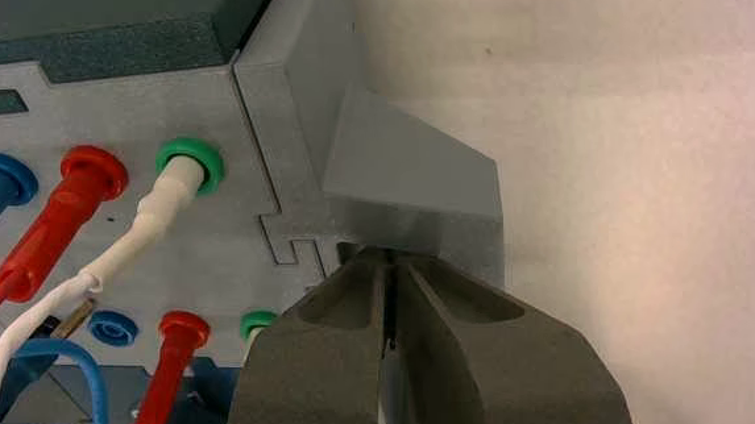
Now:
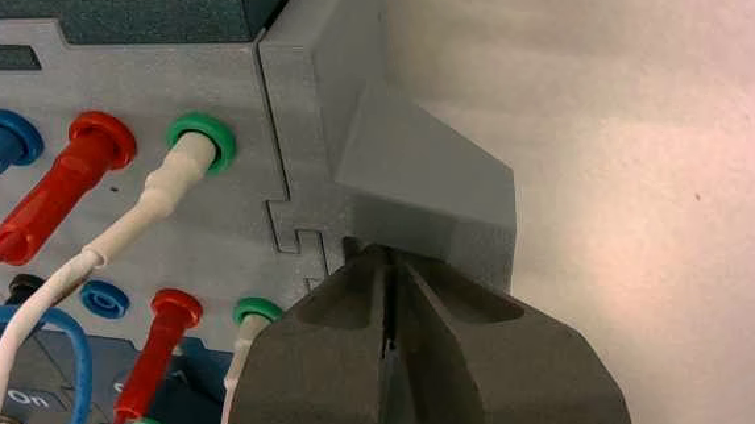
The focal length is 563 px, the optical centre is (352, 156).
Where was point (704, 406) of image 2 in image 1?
[599, 299]
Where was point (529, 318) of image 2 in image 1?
on the gripper
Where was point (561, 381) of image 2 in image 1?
on the gripper
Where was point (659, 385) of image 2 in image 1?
[543, 283]
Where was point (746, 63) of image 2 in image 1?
out of view
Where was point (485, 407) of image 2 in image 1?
on the gripper
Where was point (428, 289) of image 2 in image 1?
on the gripper
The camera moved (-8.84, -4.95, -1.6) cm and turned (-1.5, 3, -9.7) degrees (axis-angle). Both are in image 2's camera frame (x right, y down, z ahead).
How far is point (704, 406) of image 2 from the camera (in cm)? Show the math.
Same point in image 1: (599, 299)
Lens distortion: small
Without the rotation = (599, 299) rotated by (1.5, -3, 9.7) degrees = (538, 317)
Disparity in x = 538 - 704 = -166 px
Pixels from centre = 538 - 352 = 186 px
Depth = (focal length × move right - pixels from centre × move ahead) / disparity = (563 × (-8.84) - 186 × (-1.6)) / (-166) = (-4976.92 - (-297.6)) / (-166) = -4679.32 / (-166) = 28.2 cm
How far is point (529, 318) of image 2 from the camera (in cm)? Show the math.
Same point in image 1: it moves with the camera, so can't triangulate
Depth by eye ≈ 8.9 cm
